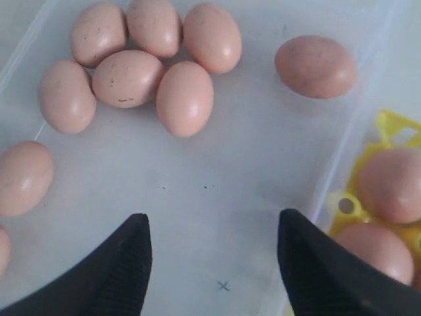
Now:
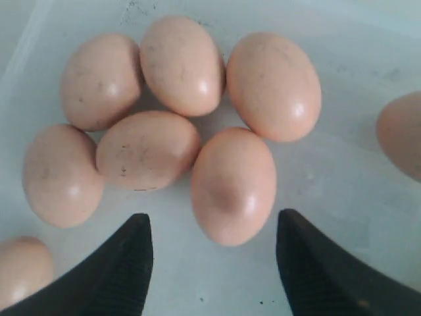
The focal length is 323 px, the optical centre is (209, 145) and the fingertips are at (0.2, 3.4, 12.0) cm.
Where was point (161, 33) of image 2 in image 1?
out of view
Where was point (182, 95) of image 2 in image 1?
[154, 38]
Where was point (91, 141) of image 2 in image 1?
[89, 73]
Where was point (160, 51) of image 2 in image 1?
[140, 8]
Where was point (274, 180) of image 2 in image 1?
[212, 97]
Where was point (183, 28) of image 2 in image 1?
out of view
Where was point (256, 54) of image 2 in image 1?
[200, 11]
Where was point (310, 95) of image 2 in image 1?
[234, 40]
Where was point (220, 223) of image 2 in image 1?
[175, 120]
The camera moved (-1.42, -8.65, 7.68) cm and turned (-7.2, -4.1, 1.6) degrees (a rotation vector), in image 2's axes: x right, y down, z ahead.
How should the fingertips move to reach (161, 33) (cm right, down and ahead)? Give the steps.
Same point in image 1: out of view, so can't triangulate
Depth by eye ≈ 16.1 cm
Right of the camera = (x - centre x) × depth / focal length = (161 - 209) × 16.1 / 323 = -2.4 cm
Down from the camera = (y - centre y) × depth / focal length = (33 - 145) × 16.1 / 323 = -5.6 cm
From the fingertips = (right, down, depth) - fingertips = (-2.4, -5.6, 16.1) - (0.2, 3.4, 12.0) = (-2.6, -9.0, 4.1) cm
Is that point where the fingertips would close? no
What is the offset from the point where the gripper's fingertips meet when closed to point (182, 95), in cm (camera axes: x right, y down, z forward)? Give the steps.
Same point in image 1: (154, 38)
Lens distortion: small
Corrected for the turn = (154, 38) rotated by (7.2, 4.1, -1.6) degrees = (172, -7)
Shift in y = -7 - 95 = -102 px
Pixels from centre = -7 - 145 = -152 px
Depth = (focal length × move down - pixels from centre × move ahead) / shift = (323 × (-8.65) - (-152) × 7.68) / (-102) = (-2793.95 - (-1167.36)) / (-102) = -1626.59 / (-102) = 15.9 cm
Right of the camera = (x - centre x) × depth / focal length = (182 - 209) × 15.9 / 323 = -1.3 cm
Down from the camera = (y - centre y) × depth / focal length = (95 - 145) × 15.9 / 323 = -2.5 cm
From the fingertips = (right, down, depth) - fingertips = (-1.3, -2.5, 15.9) - (0.2, 3.4, 12.0) = (-1.5, -5.9, 3.9) cm
Is that point where the fingertips would close? no
